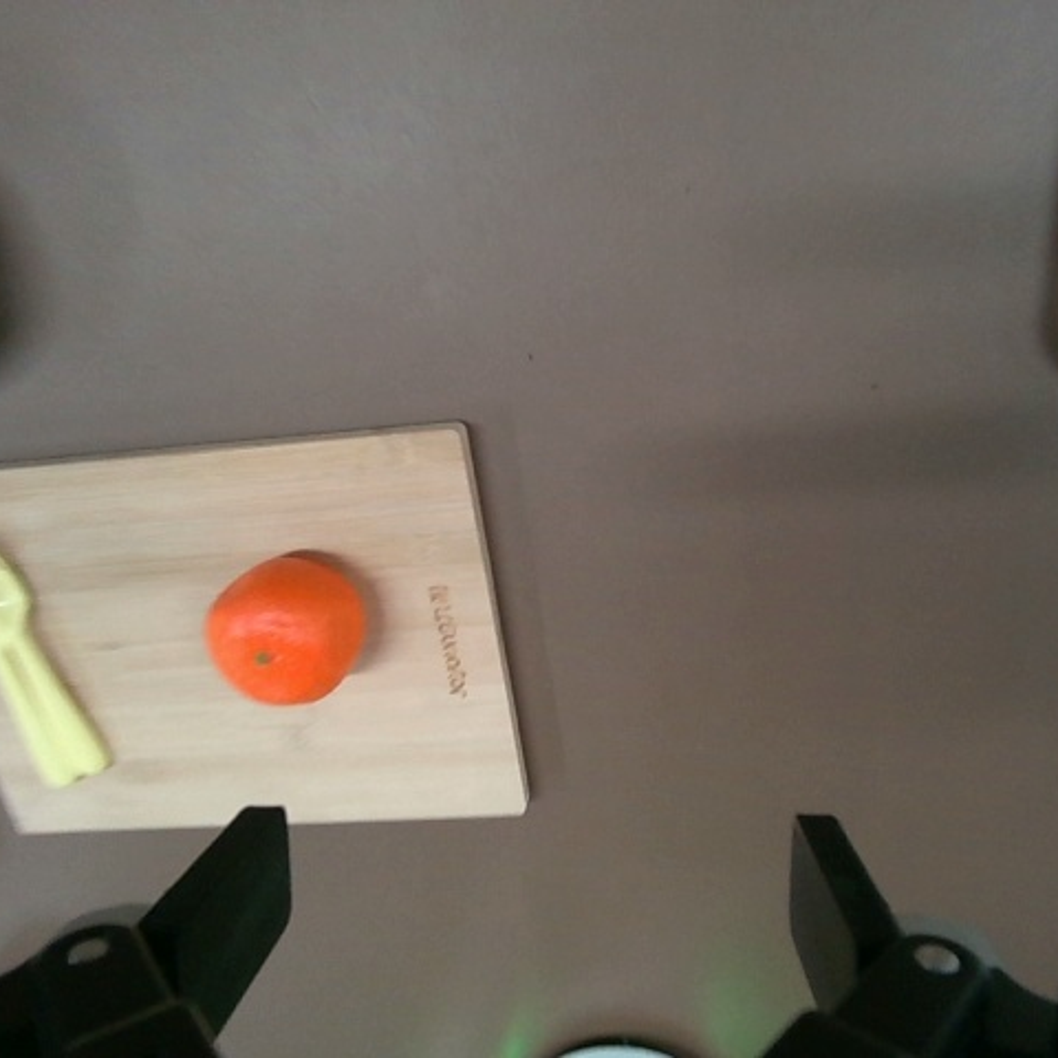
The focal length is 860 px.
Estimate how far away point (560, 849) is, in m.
0.538
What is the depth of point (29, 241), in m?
0.409
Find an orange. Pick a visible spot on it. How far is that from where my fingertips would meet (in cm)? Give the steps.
Where the fingertips would meet: at (541, 861), depth ≈ 16.4 cm
Orange: at (287, 629), depth ≈ 40.7 cm
Forward = object depth - fingertip depth = 40.7 - 16.4 = 24.3 cm
Right of the fingertips ≈ -13.7 cm
Down from the fingertips ≈ -1.9 cm
Total distance = √(forward² + right² + down²) = √(24.3² + (-13.7)² + (-1.9)²) = 28.0 cm
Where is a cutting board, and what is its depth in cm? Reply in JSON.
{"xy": [126, 545], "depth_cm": 45.6}
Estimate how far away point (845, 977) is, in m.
0.117
